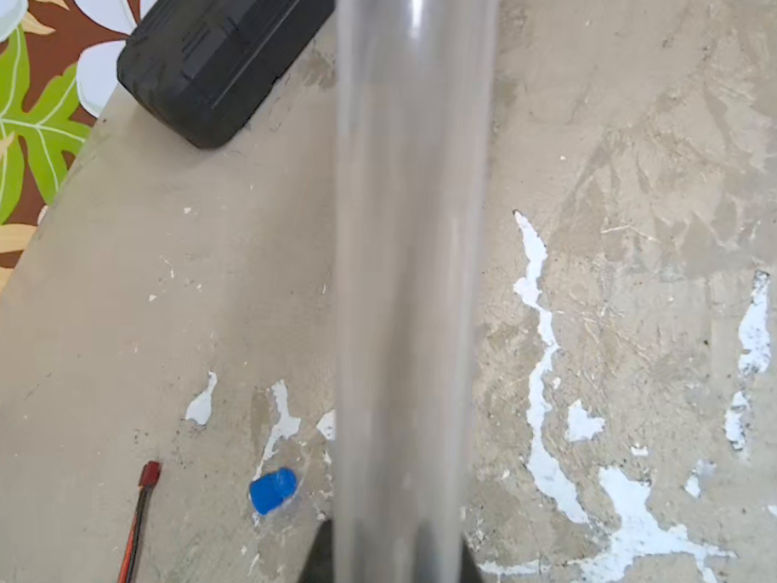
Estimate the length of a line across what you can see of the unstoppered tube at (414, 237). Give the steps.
True span ≈ 1.4 cm
Edge pixels: (336, 237), (479, 238)
Apparent span = √((479 − 336)² + (238 − 237)²) = 143 px
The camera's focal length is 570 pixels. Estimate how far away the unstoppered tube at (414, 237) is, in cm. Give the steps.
Depth = focal length × true span / apparent span = 570 × 1.4 / 143 = 5.6 cm
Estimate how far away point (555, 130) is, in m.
0.320
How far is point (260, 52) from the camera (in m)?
0.452
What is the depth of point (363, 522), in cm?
6.1
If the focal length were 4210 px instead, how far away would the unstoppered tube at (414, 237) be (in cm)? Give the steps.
Depth = focal length × true span / apparent span = 4210 × 1.4 / 143 = 41.2 cm
